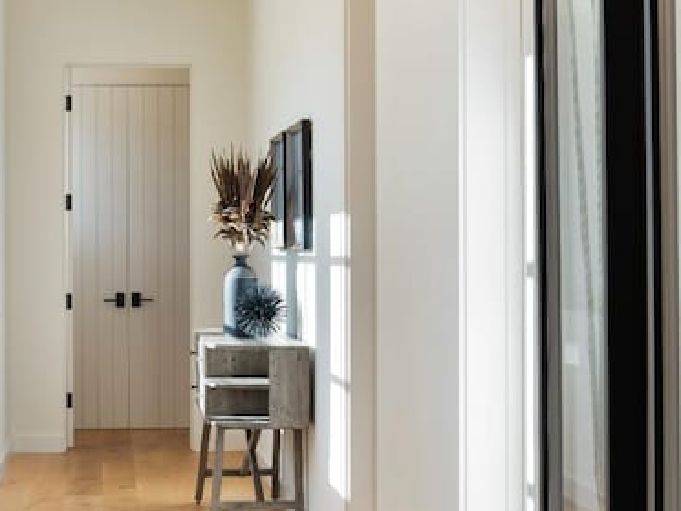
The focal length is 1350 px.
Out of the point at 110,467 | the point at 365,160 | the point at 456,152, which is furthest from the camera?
the point at 110,467

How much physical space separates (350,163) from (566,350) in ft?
10.2

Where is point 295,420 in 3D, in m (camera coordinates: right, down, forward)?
(-0.19, 0.71, 5.83)

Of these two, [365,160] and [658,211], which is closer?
[658,211]

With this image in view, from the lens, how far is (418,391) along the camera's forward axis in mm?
3766

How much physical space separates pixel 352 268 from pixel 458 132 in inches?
66.5

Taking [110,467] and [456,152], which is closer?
[456,152]

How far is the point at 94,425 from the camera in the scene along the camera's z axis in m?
9.59

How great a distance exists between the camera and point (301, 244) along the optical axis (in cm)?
598

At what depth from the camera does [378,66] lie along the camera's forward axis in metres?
4.37

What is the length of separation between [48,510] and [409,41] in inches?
144

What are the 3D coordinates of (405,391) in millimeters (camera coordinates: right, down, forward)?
(189, 394, 3931)

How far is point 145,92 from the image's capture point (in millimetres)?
9681

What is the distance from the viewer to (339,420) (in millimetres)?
5216

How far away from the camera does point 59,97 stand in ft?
27.8

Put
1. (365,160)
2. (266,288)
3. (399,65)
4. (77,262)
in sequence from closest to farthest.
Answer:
1. (399,65)
2. (365,160)
3. (266,288)
4. (77,262)

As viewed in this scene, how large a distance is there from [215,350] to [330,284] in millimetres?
954

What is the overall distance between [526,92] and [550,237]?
1257 millimetres

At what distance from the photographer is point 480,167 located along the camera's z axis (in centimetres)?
327

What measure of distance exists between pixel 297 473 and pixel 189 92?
4219 mm

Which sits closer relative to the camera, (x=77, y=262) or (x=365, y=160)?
(x=365, y=160)

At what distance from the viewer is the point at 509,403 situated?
327 centimetres

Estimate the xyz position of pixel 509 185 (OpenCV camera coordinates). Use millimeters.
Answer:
(408, -167, 3271)
